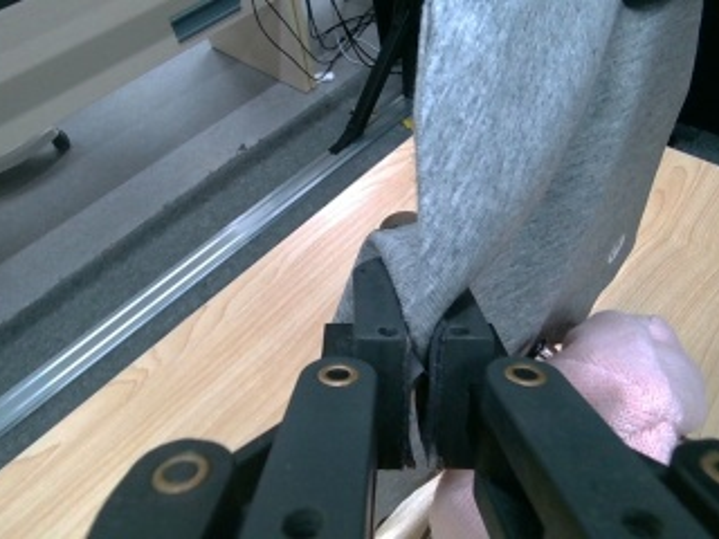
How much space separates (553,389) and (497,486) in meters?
0.017

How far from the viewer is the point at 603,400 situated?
0.517 ft

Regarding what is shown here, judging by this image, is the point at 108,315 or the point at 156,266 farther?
the point at 156,266

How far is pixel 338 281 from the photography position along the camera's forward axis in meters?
0.438

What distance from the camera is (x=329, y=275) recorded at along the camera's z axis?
1.454 feet

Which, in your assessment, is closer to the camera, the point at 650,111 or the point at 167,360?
the point at 650,111

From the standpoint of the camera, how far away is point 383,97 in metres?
1.605

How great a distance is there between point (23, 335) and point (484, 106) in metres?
1.390

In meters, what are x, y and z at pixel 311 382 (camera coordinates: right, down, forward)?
(-0.007, 0.017, 0.071)

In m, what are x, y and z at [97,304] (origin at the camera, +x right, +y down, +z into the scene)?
(-0.654, 0.087, 1.204)

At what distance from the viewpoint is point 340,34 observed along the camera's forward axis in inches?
72.35

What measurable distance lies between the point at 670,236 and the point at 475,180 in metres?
0.425

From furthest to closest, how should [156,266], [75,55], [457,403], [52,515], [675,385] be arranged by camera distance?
[156,266]
[75,55]
[52,515]
[675,385]
[457,403]

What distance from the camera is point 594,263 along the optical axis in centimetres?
19.7

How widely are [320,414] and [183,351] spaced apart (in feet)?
1.246

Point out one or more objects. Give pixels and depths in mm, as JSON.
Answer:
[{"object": "pink hat", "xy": [630, 371], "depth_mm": 160}, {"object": "grey knit", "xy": [517, 192], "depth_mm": 90}]

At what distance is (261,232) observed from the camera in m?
1.305

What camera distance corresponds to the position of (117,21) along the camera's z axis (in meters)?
1.121
